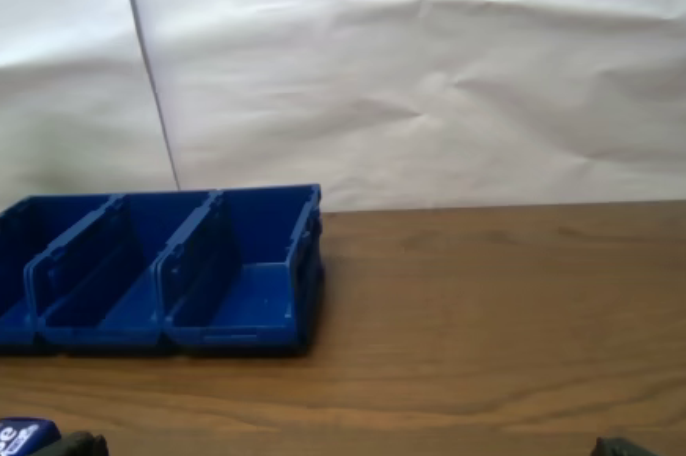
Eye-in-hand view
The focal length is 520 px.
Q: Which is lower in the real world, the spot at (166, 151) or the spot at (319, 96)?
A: The spot at (166, 151) is lower.
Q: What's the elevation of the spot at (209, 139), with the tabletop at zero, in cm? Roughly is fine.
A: It's 9 cm up.
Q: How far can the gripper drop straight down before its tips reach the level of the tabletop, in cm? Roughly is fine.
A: I'd estimate 17 cm.
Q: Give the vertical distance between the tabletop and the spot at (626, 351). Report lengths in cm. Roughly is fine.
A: It's 0 cm up.
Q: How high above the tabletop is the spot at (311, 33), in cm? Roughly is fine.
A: Its height is 19 cm.
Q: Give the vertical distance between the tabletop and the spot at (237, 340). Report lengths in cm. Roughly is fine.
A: It's 3 cm up.
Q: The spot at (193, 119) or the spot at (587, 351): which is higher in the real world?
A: The spot at (193, 119) is higher.
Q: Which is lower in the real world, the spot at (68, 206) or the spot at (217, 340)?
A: The spot at (217, 340) is lower.
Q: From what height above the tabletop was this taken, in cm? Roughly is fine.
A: It's 24 cm up.
